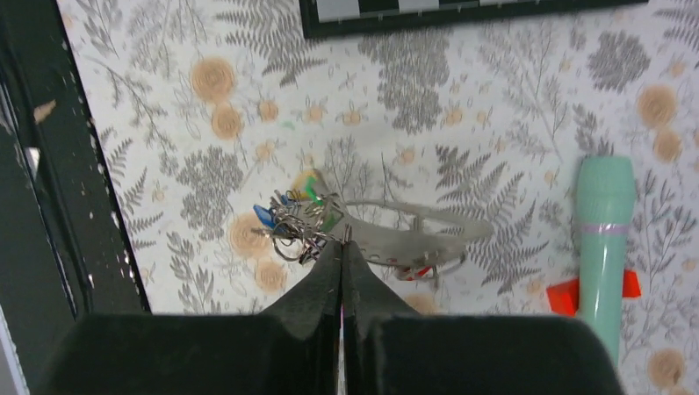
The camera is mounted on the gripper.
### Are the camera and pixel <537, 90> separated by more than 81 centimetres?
No

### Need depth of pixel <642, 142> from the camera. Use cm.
~37.5 centimetres

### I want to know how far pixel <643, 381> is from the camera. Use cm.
~38.2 centimetres

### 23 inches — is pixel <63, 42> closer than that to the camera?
Yes

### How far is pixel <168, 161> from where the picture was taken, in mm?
~344 millimetres

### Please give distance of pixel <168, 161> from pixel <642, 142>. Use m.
~0.456 metres

